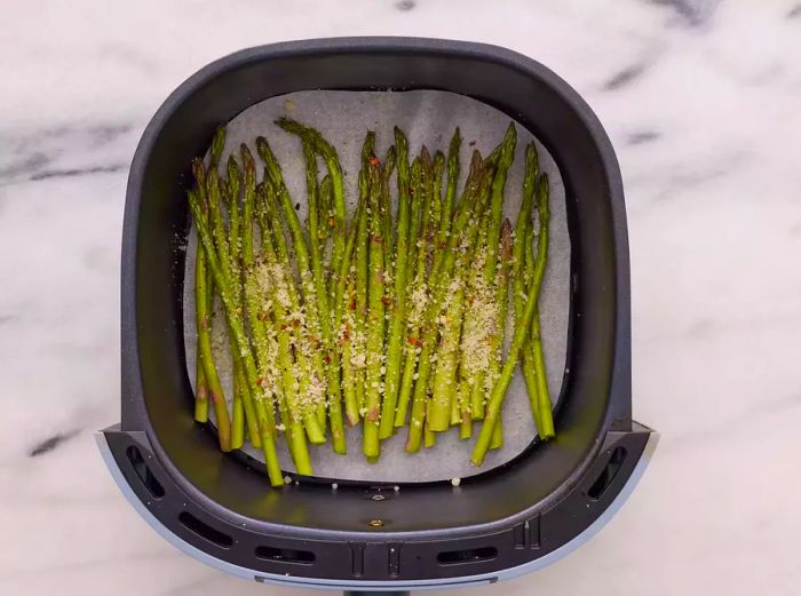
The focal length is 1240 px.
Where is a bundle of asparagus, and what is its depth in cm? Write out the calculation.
Position in the image: (366, 296)
Endpoints: (198, 303), (538, 289)
Span in pixels = √((538 − 198)² + (303 − 289)²) = 340 px
Actual span ≈ 17.4 cm
Distance = focal length × actual span ÷ span in pixels = 1240 × 17.4 ÷ 340 = 63.5 cm
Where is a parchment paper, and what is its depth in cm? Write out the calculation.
Position in the image: (430, 132)
Endpoints: (365, 94), (461, 475)
Span in pixels = √((461 − 365)² + (475 − 94)²) = 393 px
Actual span ≈ 20.2 cm
Distance = focal length × actual span ÷ span in pixels = 1240 × 20.2 ÷ 393 = 63.7 cm
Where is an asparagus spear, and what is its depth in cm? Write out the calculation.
Position in the image: (256, 317)
Endpoints: (243, 145), (300, 473)
Span in pixels = √((300 − 243)² + (473 − 145)²) = 333 px
Actual span ≈ 16.9 cm
Distance = focal length × actual span ÷ span in pixels = 1240 × 16.9 ÷ 333 = 62.9 cm
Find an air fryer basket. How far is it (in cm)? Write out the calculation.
Position in the image: (378, 514)
Endpoints: (350, 38), (396, 587)
Span in pixels = √((396 − 350)² + (587 − 38)²) = 551 px
Actual span ≈ 25.7 cm
Distance = focal length × actual span ÷ span in pixels = 1240 × 25.7 ÷ 551 = 57.8 cm
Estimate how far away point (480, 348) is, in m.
0.636
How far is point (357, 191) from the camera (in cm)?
64.3
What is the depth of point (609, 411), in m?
0.563
